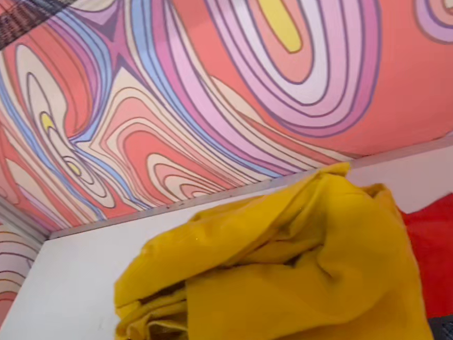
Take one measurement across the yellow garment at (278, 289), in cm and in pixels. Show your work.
Physical size ≈ 23.2 cm
Endpoints: (116, 285), (421, 294)
Apparent size = sqrt((421 - 116)^2 + (294 - 285)^2) = 305 px
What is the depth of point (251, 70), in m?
0.486
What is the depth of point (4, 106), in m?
0.623
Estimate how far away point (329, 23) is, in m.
0.421
